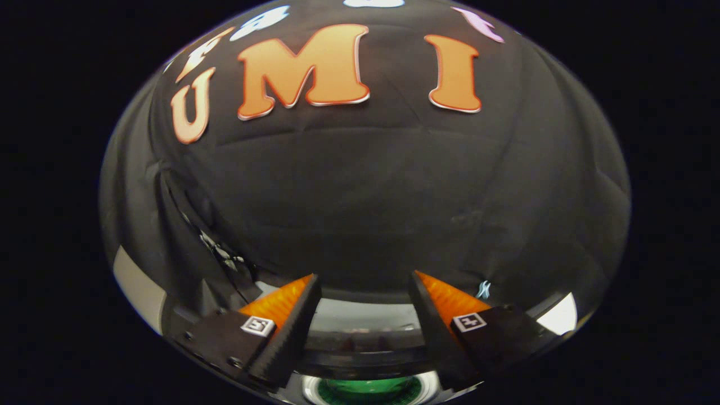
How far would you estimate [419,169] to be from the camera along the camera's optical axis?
497 millimetres

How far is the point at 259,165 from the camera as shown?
0.503 meters

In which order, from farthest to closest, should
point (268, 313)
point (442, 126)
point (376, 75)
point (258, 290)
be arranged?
point (258, 290) → point (442, 126) → point (376, 75) → point (268, 313)

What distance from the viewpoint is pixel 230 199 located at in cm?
59.9

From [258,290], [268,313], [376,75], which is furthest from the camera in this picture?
[258,290]

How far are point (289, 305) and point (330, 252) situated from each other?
648 millimetres

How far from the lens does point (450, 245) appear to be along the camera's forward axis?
67.4cm

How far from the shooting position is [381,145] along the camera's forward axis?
1.520 ft

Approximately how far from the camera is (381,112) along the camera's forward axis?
1.334ft

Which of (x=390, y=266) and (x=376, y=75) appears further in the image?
(x=390, y=266)

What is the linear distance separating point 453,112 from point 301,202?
0.570m

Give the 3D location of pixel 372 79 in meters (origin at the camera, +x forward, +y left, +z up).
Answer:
(0.350, -0.019, 0.368)

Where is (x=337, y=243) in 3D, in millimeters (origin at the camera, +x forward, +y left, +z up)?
(687, 107, -170)

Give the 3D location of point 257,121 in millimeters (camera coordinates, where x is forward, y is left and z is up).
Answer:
(414, 322, 291)

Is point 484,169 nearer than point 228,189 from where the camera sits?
Yes

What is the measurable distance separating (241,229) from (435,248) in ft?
2.854

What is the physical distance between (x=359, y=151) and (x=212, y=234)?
1003 millimetres

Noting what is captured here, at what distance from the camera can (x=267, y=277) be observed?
1.038 m

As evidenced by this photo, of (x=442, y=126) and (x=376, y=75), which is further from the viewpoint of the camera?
(x=442, y=126)

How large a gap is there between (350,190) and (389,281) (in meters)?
0.592

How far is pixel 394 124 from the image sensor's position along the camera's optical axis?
0.426 meters

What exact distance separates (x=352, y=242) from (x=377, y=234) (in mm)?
104

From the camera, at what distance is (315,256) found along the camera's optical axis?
749mm
